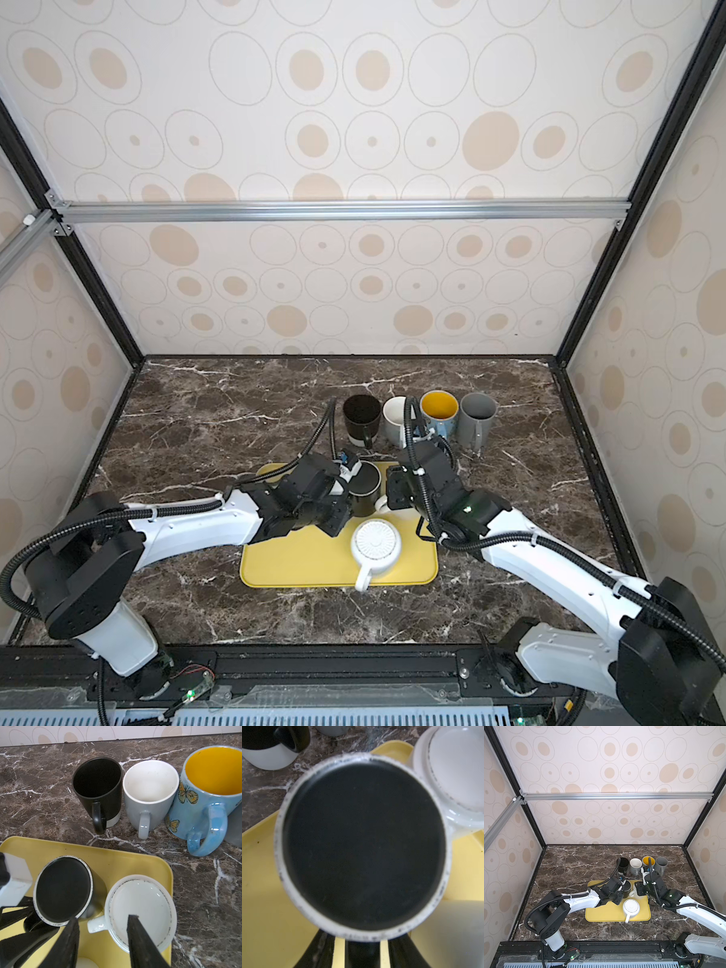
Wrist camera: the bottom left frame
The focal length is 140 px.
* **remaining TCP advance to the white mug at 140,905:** 48 mm
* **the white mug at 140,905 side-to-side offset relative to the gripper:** right: 45 mm
